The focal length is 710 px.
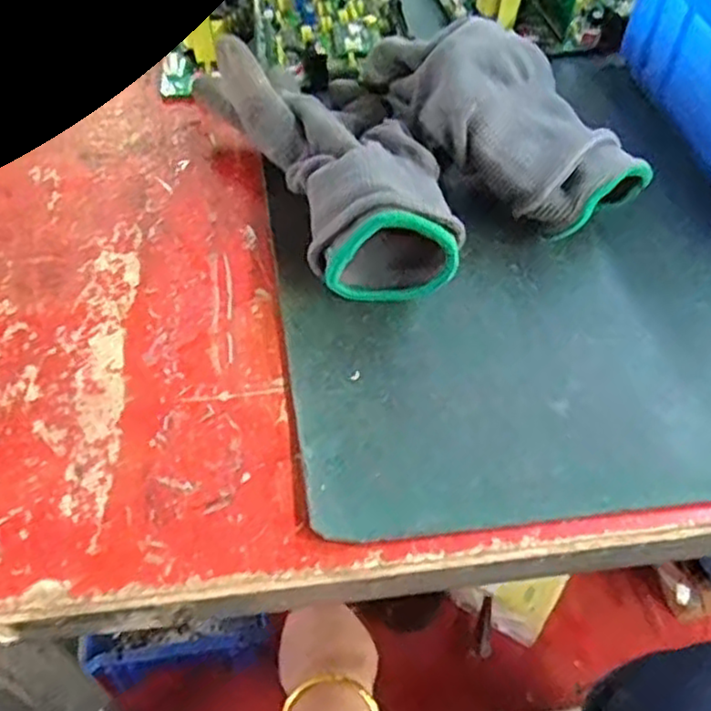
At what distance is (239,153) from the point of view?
403 millimetres

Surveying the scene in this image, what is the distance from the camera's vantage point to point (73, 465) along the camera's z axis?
11.16 inches

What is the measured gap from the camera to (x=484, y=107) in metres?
0.342

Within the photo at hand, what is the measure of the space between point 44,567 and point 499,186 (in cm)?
25.9

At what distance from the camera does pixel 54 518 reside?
27.0 cm

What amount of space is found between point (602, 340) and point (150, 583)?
0.222m

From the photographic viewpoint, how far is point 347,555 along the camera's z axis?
267 mm

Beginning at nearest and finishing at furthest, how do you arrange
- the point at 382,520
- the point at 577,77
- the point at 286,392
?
the point at 382,520 → the point at 286,392 → the point at 577,77

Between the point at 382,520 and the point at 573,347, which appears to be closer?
the point at 382,520

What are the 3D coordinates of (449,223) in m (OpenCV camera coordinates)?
(0.041, -0.058, 0.311)

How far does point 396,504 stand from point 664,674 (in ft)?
0.964

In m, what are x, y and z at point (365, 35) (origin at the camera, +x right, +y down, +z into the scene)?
(0.006, -0.206, 0.457)

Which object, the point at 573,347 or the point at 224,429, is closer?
the point at 224,429

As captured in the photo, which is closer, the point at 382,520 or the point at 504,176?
the point at 382,520

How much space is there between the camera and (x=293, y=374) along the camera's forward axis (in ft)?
1.018

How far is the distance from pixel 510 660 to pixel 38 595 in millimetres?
493

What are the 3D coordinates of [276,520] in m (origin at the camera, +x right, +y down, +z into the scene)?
(-0.030, 0.064, 0.273)

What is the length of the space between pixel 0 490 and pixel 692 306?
0.315 metres

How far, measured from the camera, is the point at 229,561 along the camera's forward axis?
262mm

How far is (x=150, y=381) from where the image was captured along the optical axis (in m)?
0.308

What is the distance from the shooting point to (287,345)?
0.320 meters

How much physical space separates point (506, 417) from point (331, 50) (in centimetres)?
27.6

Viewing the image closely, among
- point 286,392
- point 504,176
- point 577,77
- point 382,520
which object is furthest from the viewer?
point 577,77
